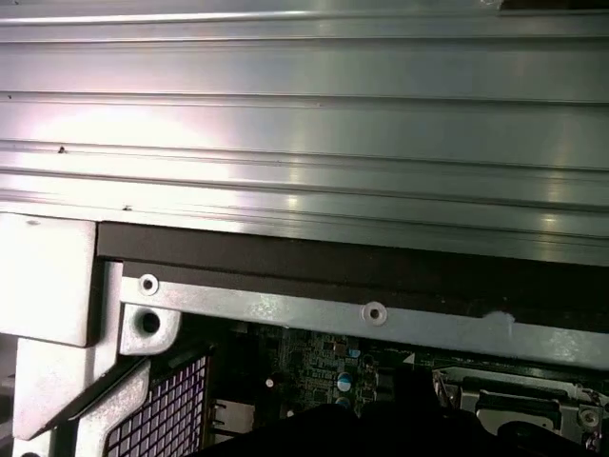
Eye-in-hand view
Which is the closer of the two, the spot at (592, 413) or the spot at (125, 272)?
the spot at (125, 272)
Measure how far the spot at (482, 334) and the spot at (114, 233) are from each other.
0.079 m
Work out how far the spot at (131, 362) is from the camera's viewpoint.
0.096 m
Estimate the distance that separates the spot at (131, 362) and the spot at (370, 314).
0.064 m
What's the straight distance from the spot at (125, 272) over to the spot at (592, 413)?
0.234 m
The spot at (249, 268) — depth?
0.077 m
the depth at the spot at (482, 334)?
0.070 m
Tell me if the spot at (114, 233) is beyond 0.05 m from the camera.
yes
